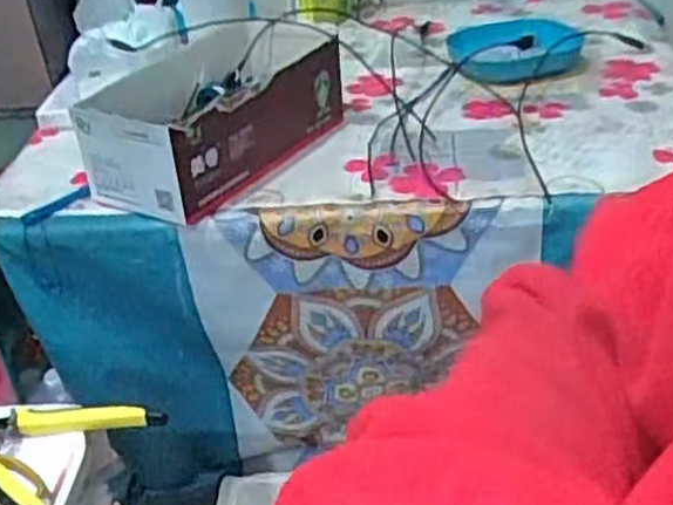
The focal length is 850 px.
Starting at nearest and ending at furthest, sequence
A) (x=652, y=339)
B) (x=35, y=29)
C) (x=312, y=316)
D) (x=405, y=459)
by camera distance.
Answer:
(x=405, y=459) < (x=652, y=339) < (x=312, y=316) < (x=35, y=29)

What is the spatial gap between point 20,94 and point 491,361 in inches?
31.30

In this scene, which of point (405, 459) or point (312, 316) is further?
point (312, 316)

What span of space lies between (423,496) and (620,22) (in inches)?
37.21

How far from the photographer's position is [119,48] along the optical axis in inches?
35.84

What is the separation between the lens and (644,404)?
305mm

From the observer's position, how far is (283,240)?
0.763 metres

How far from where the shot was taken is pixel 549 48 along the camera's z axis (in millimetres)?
986

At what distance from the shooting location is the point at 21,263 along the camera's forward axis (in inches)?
30.91

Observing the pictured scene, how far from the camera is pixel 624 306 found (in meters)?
0.322

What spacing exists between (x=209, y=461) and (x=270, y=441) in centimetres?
7.9

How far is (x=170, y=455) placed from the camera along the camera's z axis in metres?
0.933

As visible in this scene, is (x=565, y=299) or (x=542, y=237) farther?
(x=542, y=237)

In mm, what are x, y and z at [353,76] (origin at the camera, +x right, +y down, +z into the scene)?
(18, -199, 999)

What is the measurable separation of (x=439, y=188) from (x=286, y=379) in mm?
259

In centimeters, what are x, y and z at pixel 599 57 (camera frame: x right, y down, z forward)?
(29.1, -21.3, 98.2)

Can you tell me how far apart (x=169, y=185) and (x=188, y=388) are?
26.4 cm

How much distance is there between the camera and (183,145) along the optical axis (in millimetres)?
717

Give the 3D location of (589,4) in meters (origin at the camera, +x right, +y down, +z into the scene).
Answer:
(0.327, -0.320, 1.158)

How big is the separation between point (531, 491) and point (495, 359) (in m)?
0.106

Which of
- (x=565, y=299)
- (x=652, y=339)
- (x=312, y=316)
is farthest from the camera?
(x=312, y=316)

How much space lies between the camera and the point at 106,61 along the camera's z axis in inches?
35.87

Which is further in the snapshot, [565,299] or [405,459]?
[565,299]
